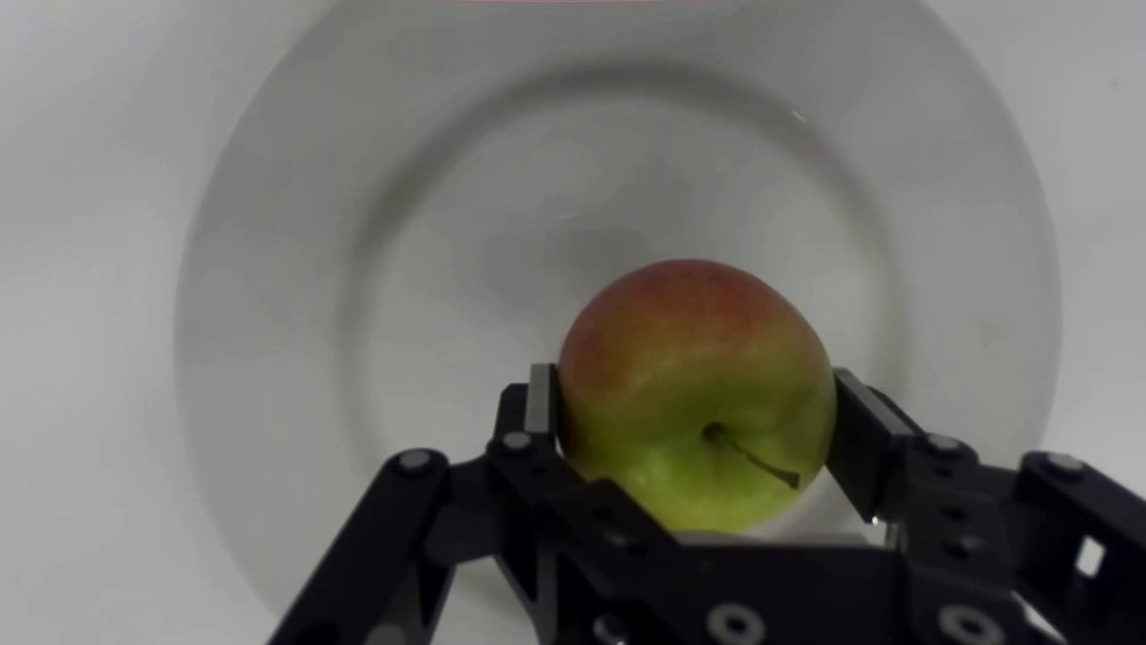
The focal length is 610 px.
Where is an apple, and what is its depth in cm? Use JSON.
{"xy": [693, 367], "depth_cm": 13.3}
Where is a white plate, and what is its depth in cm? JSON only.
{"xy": [260, 313], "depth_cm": 17.6}
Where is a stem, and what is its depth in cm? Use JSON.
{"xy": [759, 461], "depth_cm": 13.9}
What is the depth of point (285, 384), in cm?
18.0
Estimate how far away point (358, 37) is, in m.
0.16
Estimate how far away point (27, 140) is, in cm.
18.0
